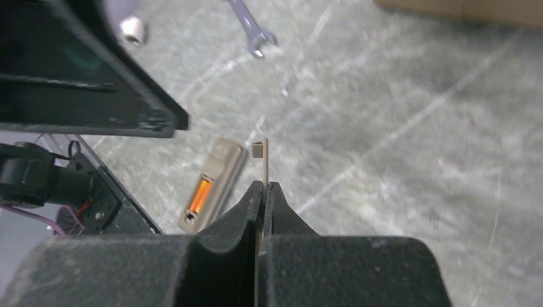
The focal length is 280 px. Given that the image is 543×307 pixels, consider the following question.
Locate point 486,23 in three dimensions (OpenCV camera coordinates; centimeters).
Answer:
(21.6, -13.2, 28.2)

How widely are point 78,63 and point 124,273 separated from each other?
0.144 meters

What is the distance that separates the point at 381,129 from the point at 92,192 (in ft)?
1.576

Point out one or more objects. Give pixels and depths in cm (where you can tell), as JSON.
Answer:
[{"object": "orange batteries", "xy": [201, 196], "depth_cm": 35.7}, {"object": "thin tan battery cover", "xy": [259, 157]}]

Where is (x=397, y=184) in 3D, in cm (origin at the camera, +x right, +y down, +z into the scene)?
(12.0, 3.2, 27.5)

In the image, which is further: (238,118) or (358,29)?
(238,118)

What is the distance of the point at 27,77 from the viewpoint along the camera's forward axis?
131 millimetres

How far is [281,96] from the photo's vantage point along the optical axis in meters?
0.374

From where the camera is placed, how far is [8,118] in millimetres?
131

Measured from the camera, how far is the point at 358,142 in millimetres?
306

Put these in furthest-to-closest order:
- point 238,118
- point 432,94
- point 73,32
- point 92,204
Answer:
point 92,204 > point 238,118 > point 432,94 > point 73,32

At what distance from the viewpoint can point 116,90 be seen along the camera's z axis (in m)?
0.142

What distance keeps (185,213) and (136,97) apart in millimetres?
244

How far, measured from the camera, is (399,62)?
31.2 cm

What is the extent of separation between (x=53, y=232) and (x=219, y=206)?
0.380 m

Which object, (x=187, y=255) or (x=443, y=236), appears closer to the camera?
(x=187, y=255)

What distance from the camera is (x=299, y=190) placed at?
32.0cm

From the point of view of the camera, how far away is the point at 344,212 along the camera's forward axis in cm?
29.0
